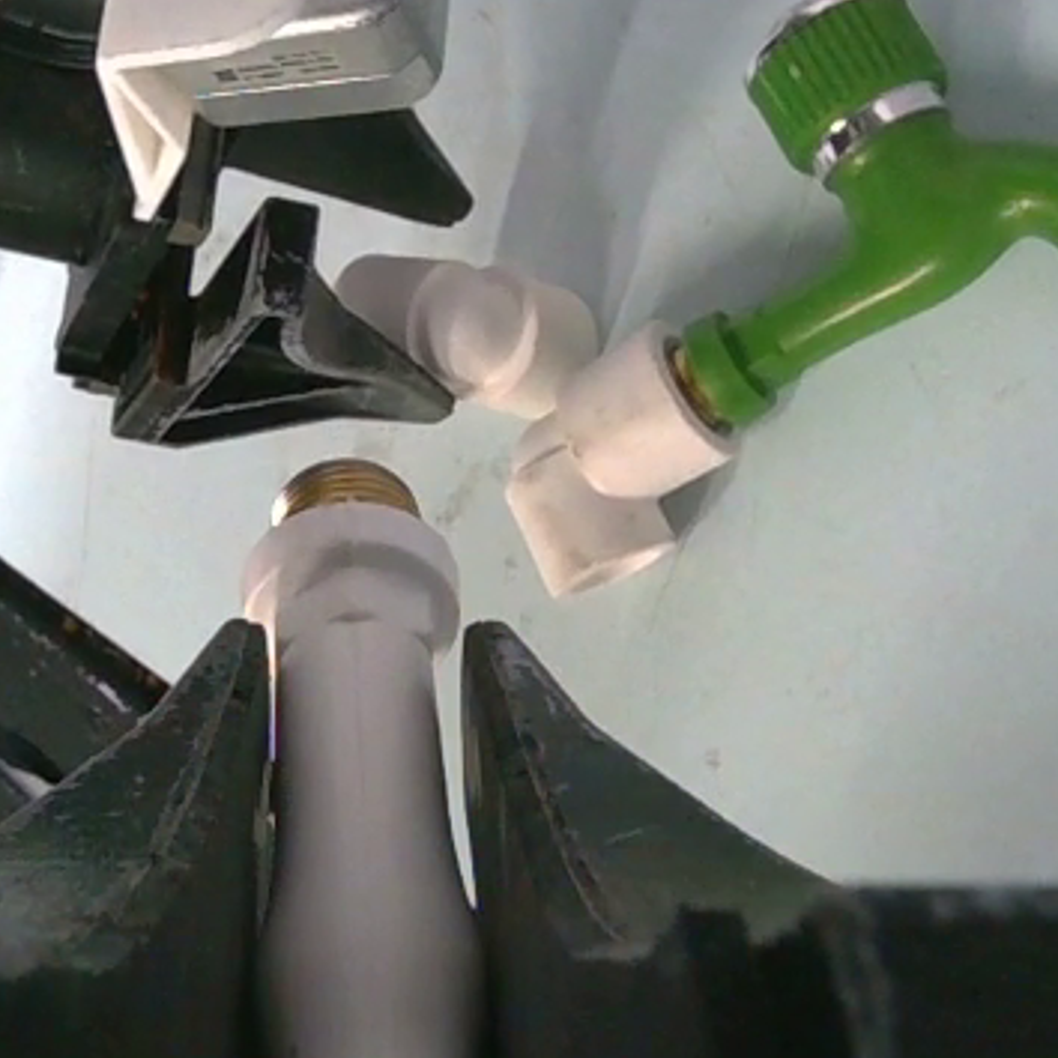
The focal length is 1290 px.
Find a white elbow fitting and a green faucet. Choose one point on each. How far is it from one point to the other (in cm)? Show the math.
White elbow fitting: pixel (482, 324), depth ≈ 31.9 cm
Green faucet: pixel (948, 198), depth ≈ 26.4 cm
Offset in the image plane ≈ 9.4 cm
Depth offset = 31.9 − 26.4 = 5.5 cm
Distance = √(offset in the image plane² + depth offset²) = √(9.4² + 5.5²) = 10.9 cm
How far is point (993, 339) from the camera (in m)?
0.279
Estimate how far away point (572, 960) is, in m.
0.060
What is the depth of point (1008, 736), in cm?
27.0
